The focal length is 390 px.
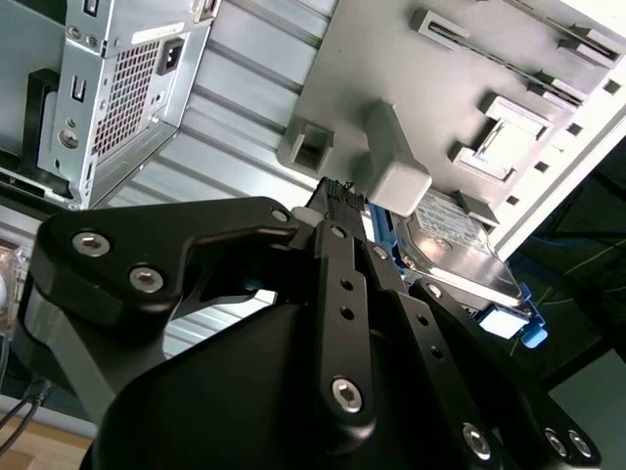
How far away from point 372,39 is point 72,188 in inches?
9.37

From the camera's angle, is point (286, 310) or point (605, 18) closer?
point (286, 310)

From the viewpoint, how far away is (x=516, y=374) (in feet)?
0.311

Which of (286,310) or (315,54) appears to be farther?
(315,54)

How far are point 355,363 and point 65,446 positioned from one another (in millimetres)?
1170

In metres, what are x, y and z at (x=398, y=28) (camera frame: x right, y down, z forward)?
(0.067, -0.158, 0.297)

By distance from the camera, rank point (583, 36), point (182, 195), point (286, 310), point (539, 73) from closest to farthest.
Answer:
point (286, 310) < point (583, 36) < point (539, 73) < point (182, 195)

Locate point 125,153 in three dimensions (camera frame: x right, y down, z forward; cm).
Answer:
(-13.2, -5.7, 27.3)

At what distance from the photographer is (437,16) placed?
10.69 inches

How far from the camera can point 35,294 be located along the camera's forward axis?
0.234 ft

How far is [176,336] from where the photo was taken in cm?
50.8

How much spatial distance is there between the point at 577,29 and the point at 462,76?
0.081m

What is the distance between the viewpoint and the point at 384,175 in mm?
214

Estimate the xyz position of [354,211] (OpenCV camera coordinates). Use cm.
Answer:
(1.7, -0.9, 15.2)

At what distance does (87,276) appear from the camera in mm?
66

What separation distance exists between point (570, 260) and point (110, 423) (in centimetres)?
159.8

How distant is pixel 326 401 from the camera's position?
6.1 cm

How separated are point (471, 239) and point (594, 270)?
1388 millimetres

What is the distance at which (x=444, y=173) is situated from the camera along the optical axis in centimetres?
35.7

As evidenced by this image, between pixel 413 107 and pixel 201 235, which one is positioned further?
pixel 413 107

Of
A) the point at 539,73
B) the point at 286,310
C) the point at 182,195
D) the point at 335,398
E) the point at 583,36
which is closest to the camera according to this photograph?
the point at 335,398

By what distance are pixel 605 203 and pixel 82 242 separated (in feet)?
5.022

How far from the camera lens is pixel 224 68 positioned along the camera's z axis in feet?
1.062
